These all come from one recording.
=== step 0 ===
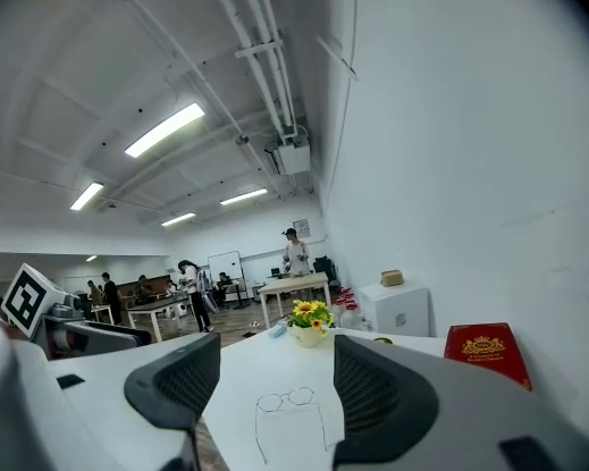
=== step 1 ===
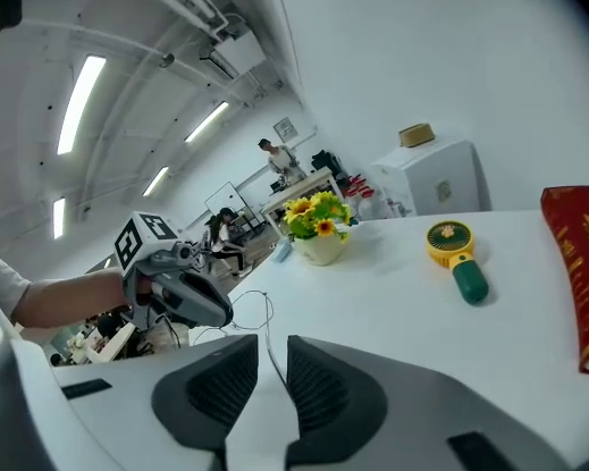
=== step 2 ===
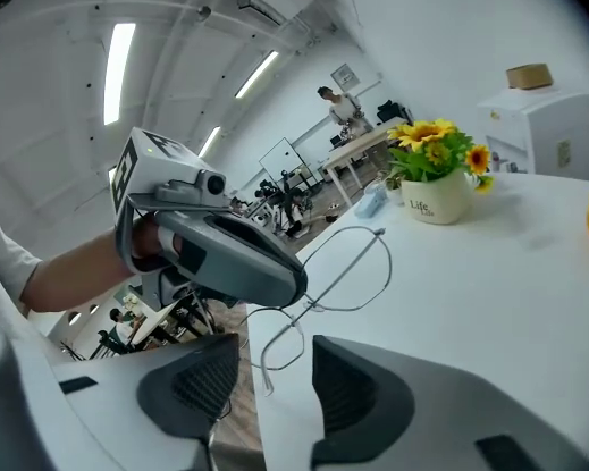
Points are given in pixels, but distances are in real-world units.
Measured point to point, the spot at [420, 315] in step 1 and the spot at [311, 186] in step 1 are 2.21m apart.
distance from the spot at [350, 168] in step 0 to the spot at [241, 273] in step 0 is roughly 4.98m
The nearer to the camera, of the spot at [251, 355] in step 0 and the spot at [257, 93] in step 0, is the spot at [251, 355] in step 0.
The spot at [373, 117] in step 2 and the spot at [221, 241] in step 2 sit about 5.34m from each other.
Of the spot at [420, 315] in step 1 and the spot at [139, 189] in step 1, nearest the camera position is the spot at [420, 315] in step 1.
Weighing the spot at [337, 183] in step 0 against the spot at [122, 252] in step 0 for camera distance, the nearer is the spot at [337, 183] in step 0.
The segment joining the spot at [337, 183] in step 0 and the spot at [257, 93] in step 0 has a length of 2.02m.
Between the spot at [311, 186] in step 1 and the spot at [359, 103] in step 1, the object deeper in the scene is the spot at [311, 186] in step 1.
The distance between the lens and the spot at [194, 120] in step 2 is 3.91m.
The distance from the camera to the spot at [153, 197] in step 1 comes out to 5.08m.
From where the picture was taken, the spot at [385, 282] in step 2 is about 0.25m away.
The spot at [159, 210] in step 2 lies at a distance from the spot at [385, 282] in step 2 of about 0.30m.
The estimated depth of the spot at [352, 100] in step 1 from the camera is 1.23m.
